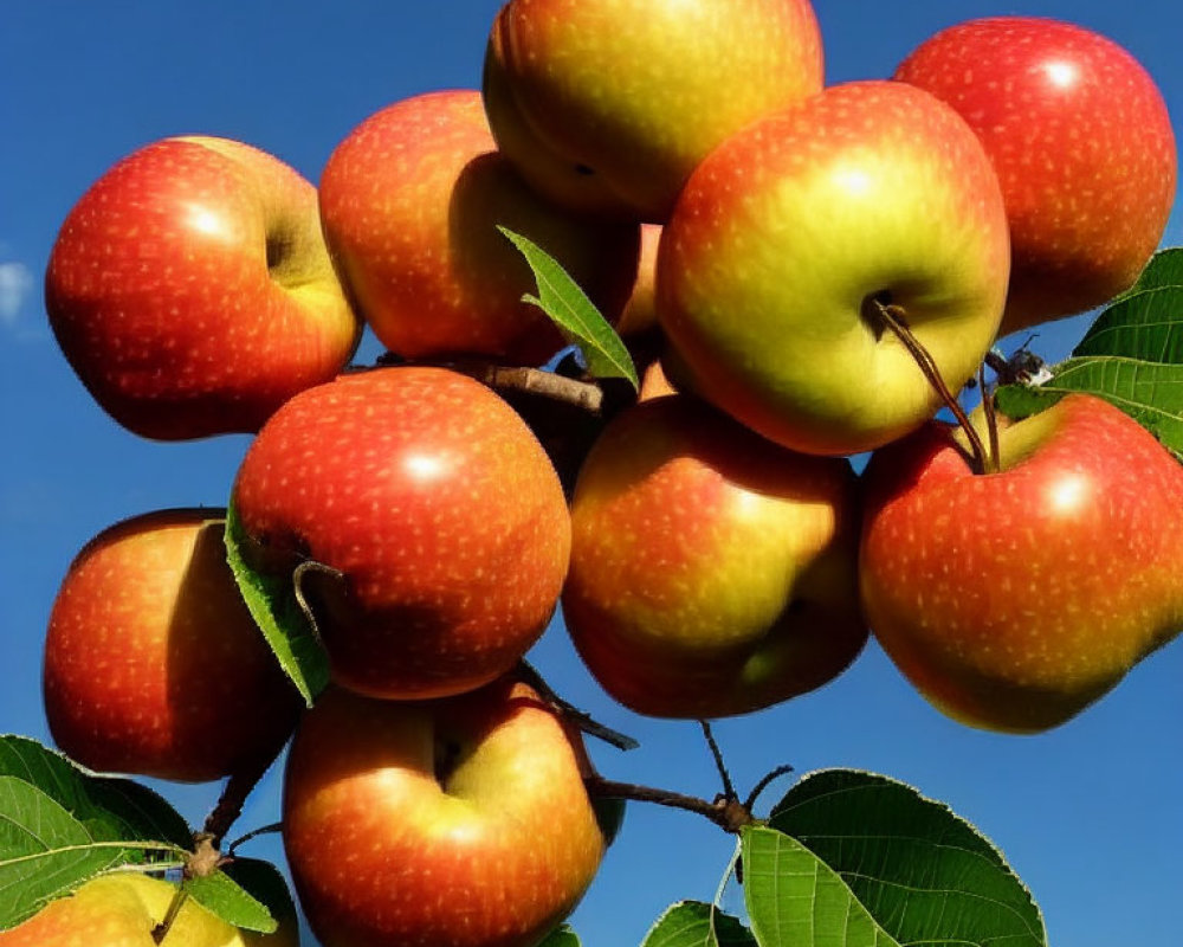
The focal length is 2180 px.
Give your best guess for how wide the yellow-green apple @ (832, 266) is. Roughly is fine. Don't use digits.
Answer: eight centimetres
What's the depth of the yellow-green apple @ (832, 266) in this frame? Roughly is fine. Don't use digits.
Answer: forty-four centimetres
